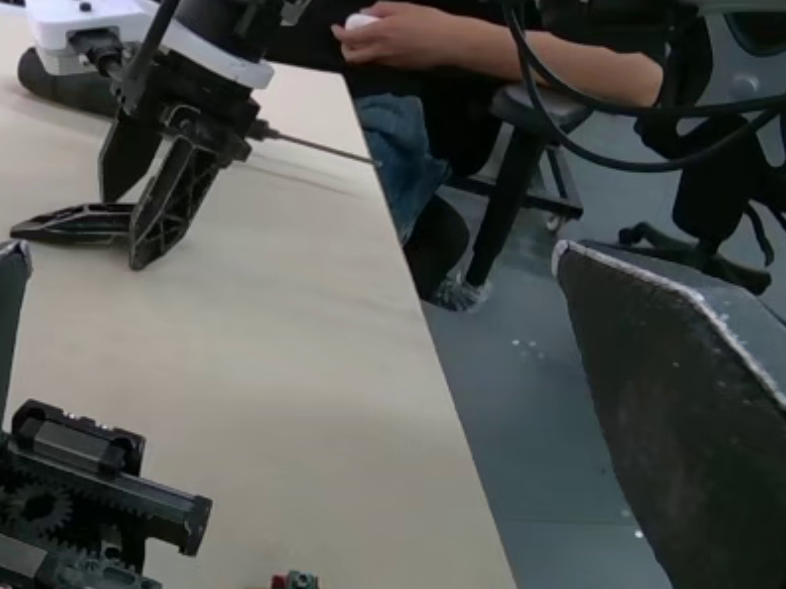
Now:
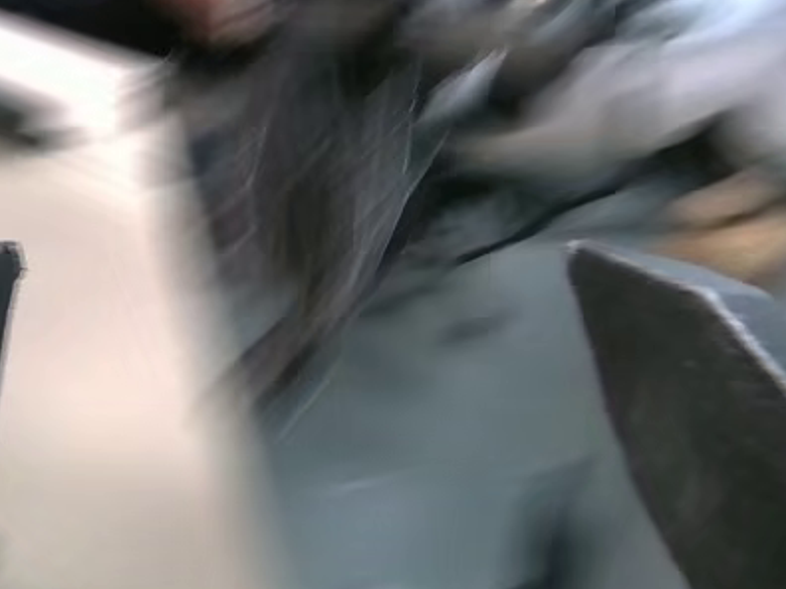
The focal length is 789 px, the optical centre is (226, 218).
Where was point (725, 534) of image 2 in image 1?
on the gripper
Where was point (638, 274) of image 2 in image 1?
on the gripper
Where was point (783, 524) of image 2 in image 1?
on the gripper
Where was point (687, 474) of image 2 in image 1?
on the gripper
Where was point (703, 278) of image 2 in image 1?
on the gripper
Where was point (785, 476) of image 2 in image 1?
on the gripper
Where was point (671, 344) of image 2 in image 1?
on the gripper
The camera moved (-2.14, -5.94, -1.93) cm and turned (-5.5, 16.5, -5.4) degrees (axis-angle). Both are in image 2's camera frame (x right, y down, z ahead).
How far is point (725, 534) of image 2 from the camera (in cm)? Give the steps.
Same point in image 1: it moves with the camera, so can't triangulate
Estimated depth: about 7.0 cm
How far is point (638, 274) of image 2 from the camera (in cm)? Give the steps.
Same point in image 1: it moves with the camera, so can't triangulate
Estimated depth: about 8.7 cm
